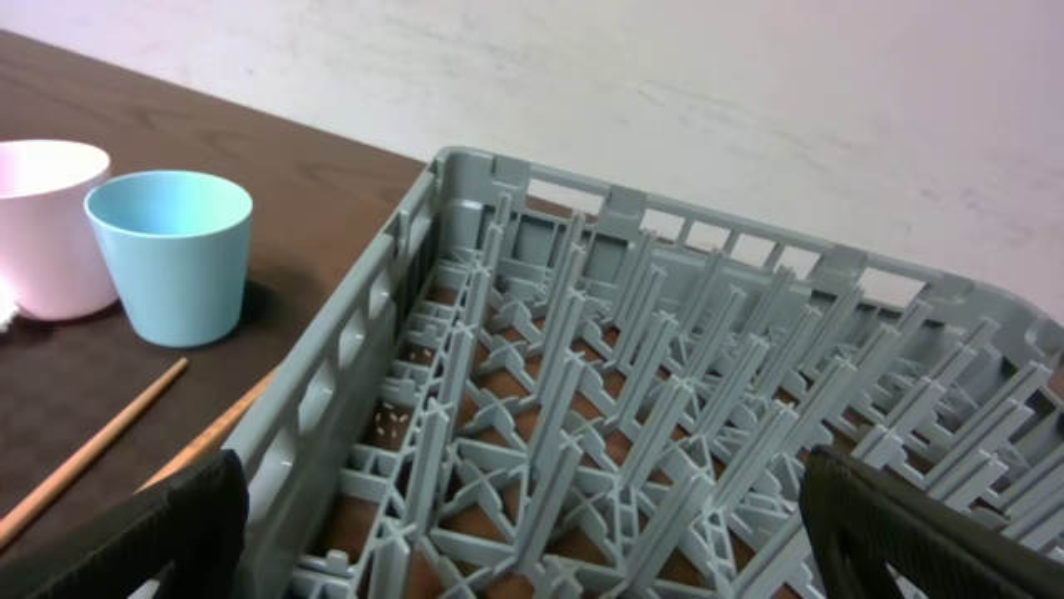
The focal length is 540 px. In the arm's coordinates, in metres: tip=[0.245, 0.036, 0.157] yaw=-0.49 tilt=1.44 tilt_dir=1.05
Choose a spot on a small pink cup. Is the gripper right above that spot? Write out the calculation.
Small pink cup: at (57, 283)
Where the gripper would land: below the image
Offset right in the image ≈ -0.237 m
Offset up in the image ≈ 0.187 m
Image right, in the arm's axes = (cos(yaw), sin(yaw)) = (cos(-0.49), sin(-0.49)) = (0.882, -0.471)
Image up, in the arm's axes = (-sin(yaw), cos(yaw)) = (0.471, 0.882)
Move = offset right × image right + offset up × image up = -0.237 × (0.882, -0.471) + 0.187 × (0.471, 0.882) = (-0.121, 0.277) m
Goal = tip + move = (0.245, 0.036) + (-0.121, 0.277) = (0.124, 0.313) m
Distance to move = √((-0.121)² + 0.277²) = 0.302 m
Lined up (within 0.02 m)? 0.302 ≥ 0.02, so no
